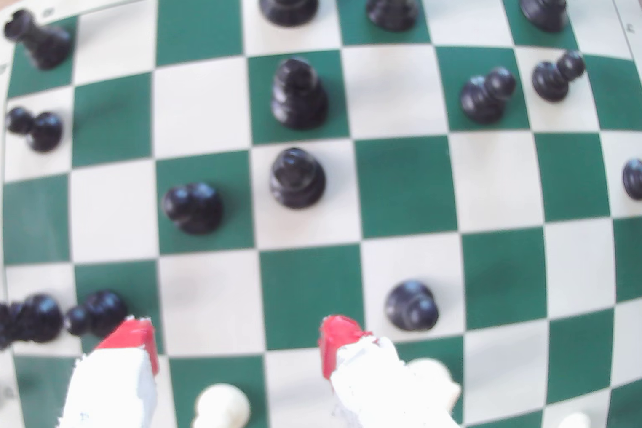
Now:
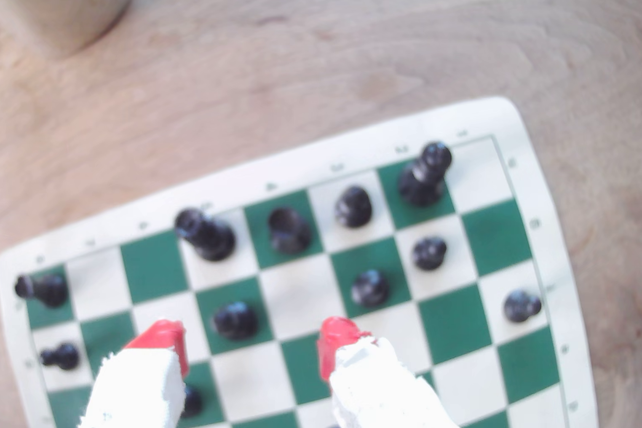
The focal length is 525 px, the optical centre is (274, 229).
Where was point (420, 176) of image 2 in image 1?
out of view
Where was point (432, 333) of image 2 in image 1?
[549, 178]
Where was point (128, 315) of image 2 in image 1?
[146, 80]
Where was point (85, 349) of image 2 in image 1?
[73, 121]
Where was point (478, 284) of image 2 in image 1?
[600, 136]
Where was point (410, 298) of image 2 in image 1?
[527, 126]
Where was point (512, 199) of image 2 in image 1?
[632, 62]
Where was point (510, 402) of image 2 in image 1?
[618, 298]
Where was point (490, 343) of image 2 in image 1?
[607, 213]
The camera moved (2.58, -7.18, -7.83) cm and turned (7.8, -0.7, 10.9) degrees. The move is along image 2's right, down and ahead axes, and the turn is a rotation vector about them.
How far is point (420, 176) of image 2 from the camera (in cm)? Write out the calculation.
Match in image 1: out of view, so can't triangulate
Depth ≈ 24.1 cm
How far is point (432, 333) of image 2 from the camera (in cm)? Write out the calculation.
Match in image 1: (549, 178)
Lens distortion: too large to triangulate
Depth ≈ 26.2 cm
